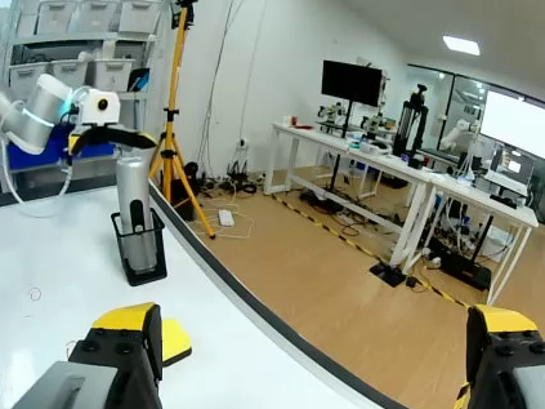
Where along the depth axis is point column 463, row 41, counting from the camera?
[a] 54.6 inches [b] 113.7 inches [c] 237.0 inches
[b] 113.7 inches
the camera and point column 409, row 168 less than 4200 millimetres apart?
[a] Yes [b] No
[a] Yes
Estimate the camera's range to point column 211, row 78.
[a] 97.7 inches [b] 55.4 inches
[a] 97.7 inches
